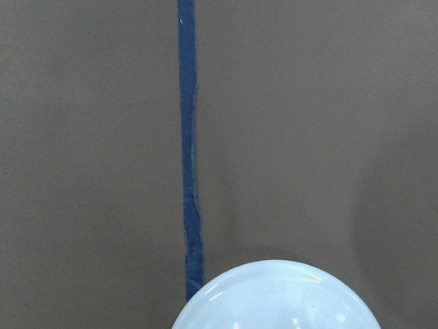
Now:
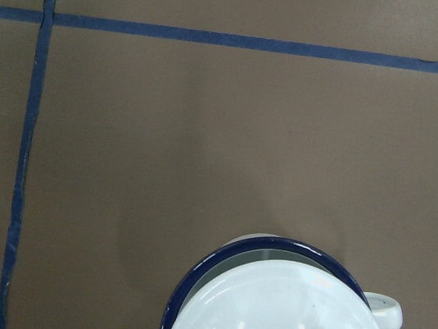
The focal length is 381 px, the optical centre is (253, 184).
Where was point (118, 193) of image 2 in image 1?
[332, 180]
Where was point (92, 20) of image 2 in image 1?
out of view
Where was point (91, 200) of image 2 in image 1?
[296, 197]
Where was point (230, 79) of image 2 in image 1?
out of view
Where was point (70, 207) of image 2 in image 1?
[269, 213]
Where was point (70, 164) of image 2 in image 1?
[257, 152]
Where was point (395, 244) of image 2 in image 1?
out of view
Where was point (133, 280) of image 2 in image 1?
[381, 302]
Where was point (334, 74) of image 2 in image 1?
out of view
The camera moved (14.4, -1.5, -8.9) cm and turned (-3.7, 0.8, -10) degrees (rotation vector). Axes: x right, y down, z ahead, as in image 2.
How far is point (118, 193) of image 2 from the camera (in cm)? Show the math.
Match in image 1: (332, 180)
Lens distortion: small
Corrected for the turn = (332, 180) rotated by (3.7, -0.8, 10) degrees = (328, 169)
Shift in x = 328 - 118 = 210 px
Pixels from centre = 328 - 253 = 75 px
Depth = (focal length * move right - pixels from centre * move ahead) / shift = (381 * 14.4 - 75 * (-8.9)) / 210 = (5486.4 - (-667.5)) / 210 = 6153.9 / 210 = 29.3 cm
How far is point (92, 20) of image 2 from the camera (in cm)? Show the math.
Match in image 1: out of view, so can't triangulate
Depth by eye ~ 29.7 cm
